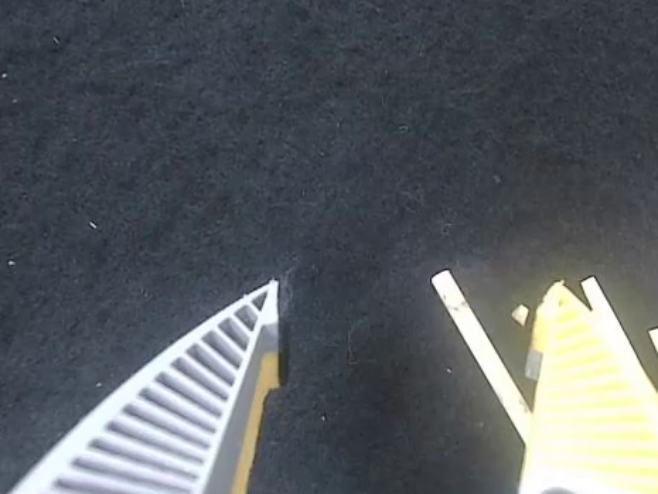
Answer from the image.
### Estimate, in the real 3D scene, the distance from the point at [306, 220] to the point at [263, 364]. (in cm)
7.3 centimeters

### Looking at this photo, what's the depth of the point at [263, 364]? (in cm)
11.6 centimeters

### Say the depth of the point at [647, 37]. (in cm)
21.3 centimeters

